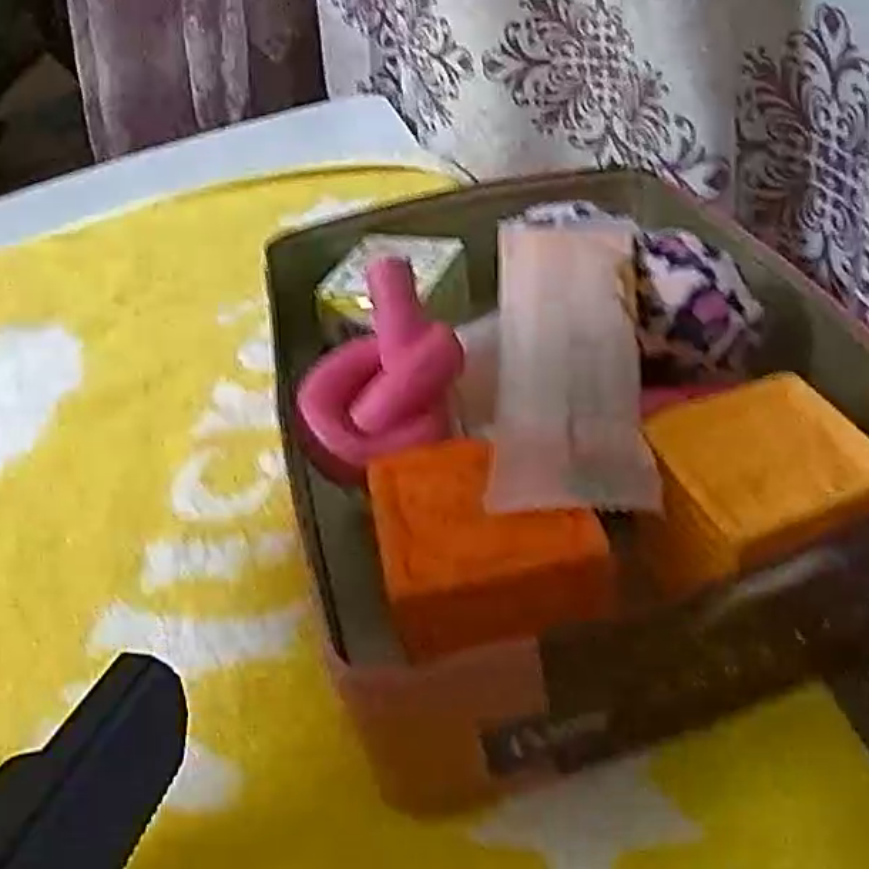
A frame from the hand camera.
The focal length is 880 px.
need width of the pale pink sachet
4 cm
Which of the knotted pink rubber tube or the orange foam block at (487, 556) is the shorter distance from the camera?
the orange foam block
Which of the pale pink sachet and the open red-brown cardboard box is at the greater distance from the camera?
the pale pink sachet
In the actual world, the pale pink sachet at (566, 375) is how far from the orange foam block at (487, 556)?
6 cm
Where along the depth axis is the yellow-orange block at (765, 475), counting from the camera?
22 cm
